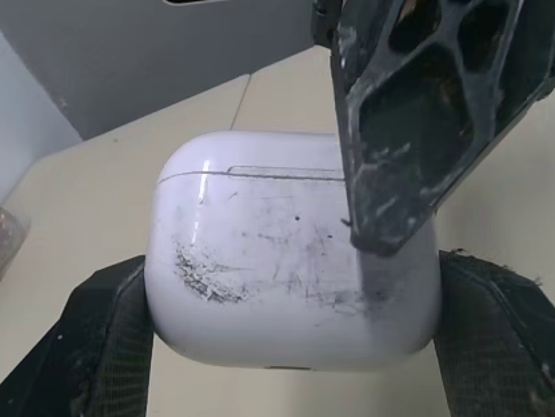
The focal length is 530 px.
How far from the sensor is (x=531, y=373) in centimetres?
6.4

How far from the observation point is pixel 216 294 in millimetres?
82

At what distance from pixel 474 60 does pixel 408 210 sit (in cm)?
1.9

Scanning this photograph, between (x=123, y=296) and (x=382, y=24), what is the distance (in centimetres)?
5.3

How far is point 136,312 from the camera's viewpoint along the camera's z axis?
3.28 inches

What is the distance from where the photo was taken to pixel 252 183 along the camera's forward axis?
0.296 ft

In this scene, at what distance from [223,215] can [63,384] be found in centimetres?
3.7

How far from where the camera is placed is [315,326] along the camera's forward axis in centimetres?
8.3

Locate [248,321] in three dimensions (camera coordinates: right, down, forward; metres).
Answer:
(-0.005, 0.018, 0.083)

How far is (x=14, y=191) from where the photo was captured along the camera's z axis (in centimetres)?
80.4

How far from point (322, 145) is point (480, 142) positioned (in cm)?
3.4

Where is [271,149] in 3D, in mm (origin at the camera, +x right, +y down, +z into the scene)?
(-1, -10, 94)

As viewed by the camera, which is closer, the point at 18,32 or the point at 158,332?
the point at 158,332

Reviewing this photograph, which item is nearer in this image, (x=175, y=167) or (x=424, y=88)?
(x=424, y=88)

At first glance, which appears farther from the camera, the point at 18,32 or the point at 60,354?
the point at 18,32

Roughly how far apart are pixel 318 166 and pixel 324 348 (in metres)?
0.031

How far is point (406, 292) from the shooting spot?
0.275 feet

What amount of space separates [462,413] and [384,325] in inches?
0.70

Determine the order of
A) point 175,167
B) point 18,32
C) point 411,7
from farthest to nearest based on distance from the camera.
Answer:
point 18,32, point 175,167, point 411,7

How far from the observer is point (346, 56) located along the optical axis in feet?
0.223

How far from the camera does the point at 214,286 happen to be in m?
0.083

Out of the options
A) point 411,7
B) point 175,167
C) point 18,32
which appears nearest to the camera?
point 411,7

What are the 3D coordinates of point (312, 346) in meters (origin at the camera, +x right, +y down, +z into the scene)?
(0.006, 0.022, 0.084)
